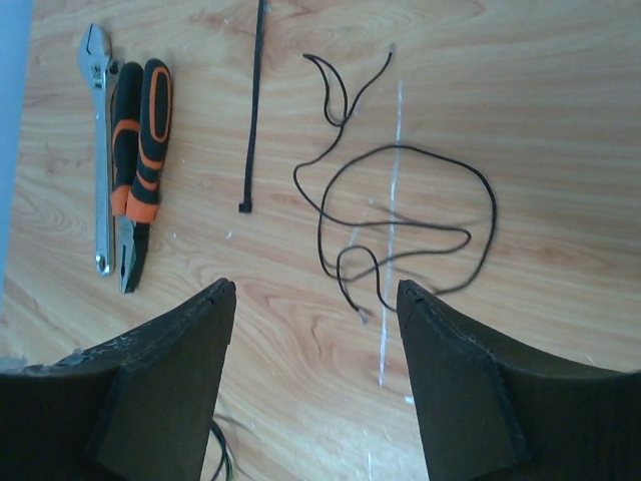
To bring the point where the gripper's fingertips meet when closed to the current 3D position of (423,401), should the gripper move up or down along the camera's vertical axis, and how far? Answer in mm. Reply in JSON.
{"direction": "down", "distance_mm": 29}

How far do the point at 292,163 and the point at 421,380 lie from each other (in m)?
0.17

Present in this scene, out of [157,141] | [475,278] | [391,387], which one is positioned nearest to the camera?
[475,278]

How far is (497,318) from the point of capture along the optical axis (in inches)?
7.23

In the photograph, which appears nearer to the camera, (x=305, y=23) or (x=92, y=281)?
(x=305, y=23)

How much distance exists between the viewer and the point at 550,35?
0.572ft

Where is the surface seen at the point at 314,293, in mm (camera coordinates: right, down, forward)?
(-2, 34, 242)

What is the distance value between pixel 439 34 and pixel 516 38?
0.04 metres

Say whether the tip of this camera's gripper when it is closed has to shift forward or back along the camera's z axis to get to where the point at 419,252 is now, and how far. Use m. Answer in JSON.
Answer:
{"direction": "forward", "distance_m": 0.057}

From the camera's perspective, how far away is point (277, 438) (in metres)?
0.26

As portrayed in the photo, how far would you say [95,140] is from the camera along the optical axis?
1.313ft

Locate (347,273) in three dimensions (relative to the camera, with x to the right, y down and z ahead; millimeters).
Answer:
(17, 21, 230)

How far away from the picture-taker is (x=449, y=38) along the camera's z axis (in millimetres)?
200

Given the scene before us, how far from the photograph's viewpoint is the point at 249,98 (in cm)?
27.8

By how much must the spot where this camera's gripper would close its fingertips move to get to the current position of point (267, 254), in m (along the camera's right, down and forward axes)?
(-0.027, -0.009, 0.115)

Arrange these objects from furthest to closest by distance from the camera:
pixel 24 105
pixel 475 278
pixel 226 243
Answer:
pixel 24 105, pixel 226 243, pixel 475 278

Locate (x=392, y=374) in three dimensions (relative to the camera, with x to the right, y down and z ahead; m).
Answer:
(0.041, 0.075, 0.213)

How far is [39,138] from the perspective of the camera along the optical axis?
47.9 cm

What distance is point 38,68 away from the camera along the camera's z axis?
1.593 ft

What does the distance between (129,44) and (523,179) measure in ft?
1.21

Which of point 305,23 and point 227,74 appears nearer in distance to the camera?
point 305,23

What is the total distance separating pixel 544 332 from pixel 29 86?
623 mm

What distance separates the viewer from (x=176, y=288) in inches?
12.55

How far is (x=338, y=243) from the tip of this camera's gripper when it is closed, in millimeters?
88

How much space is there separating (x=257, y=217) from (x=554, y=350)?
0.19 m

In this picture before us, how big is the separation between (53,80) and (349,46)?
41.1 centimetres

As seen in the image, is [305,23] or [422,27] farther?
[305,23]
